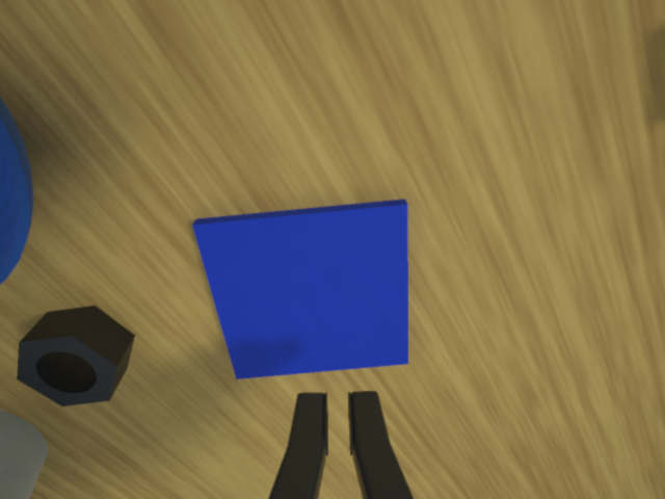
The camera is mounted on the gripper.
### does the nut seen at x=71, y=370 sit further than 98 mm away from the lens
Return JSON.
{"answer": true}

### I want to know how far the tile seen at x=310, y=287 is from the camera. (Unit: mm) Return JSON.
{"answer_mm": 177}

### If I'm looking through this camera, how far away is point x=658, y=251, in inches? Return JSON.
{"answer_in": 7.1}

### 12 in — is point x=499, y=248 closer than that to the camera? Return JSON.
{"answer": true}

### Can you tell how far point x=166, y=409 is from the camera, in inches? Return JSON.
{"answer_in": 8.6}

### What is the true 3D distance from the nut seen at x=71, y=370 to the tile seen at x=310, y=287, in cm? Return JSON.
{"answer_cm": 11.9}

